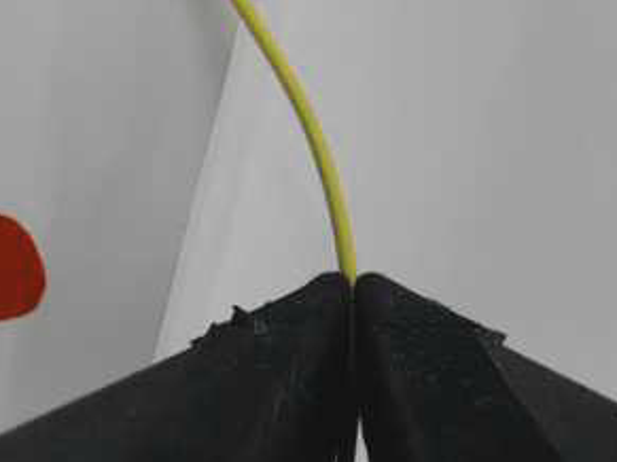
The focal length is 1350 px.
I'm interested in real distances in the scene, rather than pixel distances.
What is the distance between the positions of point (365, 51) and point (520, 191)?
32 mm

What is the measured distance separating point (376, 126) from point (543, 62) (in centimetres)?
2.8

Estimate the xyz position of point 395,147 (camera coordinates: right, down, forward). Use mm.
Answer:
(13, -13, 208)

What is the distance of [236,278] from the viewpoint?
0.682 ft

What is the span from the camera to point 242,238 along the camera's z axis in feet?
0.682

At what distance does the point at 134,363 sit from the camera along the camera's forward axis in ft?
0.616

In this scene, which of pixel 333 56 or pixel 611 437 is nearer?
pixel 611 437

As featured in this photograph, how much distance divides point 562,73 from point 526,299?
36 millimetres

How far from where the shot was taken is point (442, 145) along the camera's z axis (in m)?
0.208

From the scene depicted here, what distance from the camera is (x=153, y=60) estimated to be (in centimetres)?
18.5

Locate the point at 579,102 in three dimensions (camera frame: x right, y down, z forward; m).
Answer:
(0.042, -0.020, 0.209)

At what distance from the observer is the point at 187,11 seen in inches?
7.26

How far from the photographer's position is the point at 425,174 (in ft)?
0.683

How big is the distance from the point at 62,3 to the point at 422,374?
0.305 feet

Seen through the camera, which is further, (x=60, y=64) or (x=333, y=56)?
(x=333, y=56)

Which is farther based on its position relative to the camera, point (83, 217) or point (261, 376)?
point (83, 217)

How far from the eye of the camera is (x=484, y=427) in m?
0.095
